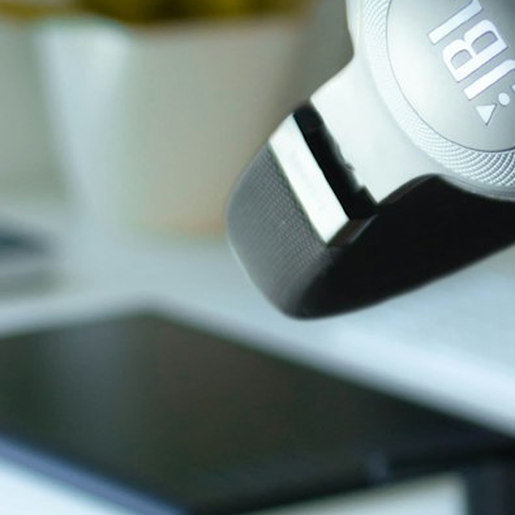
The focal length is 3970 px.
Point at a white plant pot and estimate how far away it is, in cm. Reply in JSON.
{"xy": [167, 110], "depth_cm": 212.1}
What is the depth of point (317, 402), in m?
1.794
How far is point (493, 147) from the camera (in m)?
1.118
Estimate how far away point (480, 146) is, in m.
1.120
